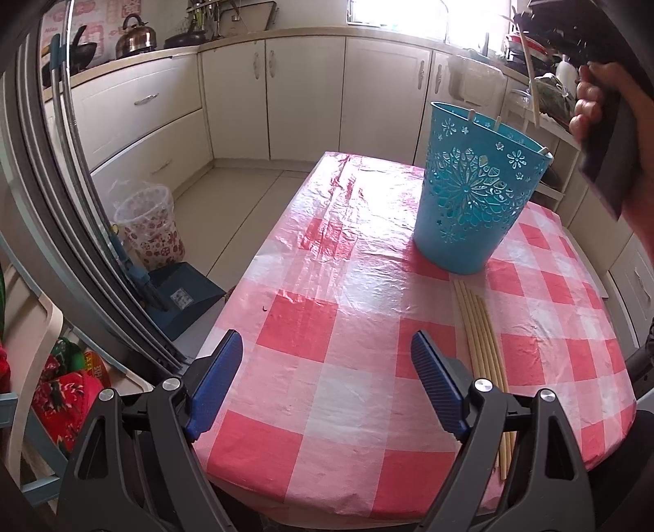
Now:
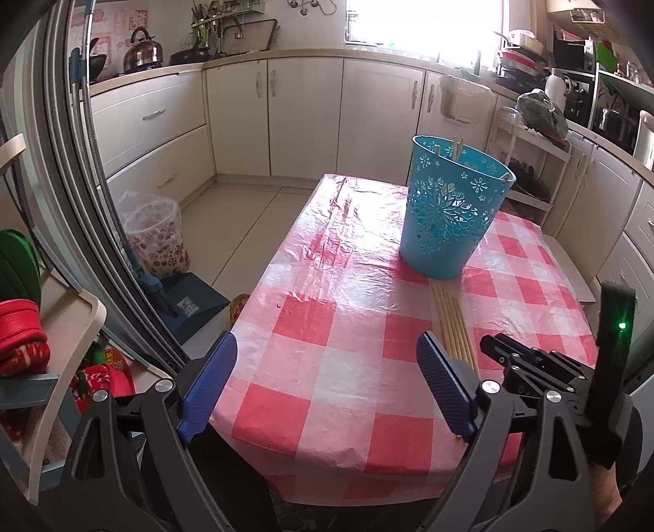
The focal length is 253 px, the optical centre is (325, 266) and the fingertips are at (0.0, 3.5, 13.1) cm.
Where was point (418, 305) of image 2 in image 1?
[438, 306]
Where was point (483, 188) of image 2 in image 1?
[521, 164]
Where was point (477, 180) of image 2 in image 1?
[515, 153]
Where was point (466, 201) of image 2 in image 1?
[501, 179]
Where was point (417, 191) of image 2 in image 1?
[439, 165]
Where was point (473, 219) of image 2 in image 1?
[507, 201]
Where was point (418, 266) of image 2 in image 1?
[437, 258]
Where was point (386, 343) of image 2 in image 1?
[400, 357]
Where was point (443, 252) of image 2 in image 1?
[468, 241]
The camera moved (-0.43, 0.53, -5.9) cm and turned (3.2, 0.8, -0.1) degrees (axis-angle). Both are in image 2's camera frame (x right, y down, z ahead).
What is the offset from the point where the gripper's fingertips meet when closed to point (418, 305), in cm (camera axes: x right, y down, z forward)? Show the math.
In image 1: (438, 306)
Lens distortion: too large to triangulate
Estimated depth ≈ 27.8 cm
Right of the camera ≈ 10.9 cm
Down from the camera ≈ 4.6 cm
Offset = (right, down, depth) − fingertips = (10.9, 4.6, 27.8) − (0.0, 3.5, 13.1) = (10.9, 1.1, 14.7) cm
Between the fingers? no
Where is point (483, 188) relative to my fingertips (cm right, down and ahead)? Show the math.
In image 1: (521, 164)
Lens distortion: too large to triangulate
Estimated depth ≈ 20.7 cm
Right of the camera ≈ 15.7 cm
Down from the camera ≈ -7.7 cm
Offset = (right, down, depth) − fingertips = (15.7, -7.7, 20.7) − (0.0, 3.5, 13.1) = (15.7, -11.2, 7.6) cm
Between the fingers? no
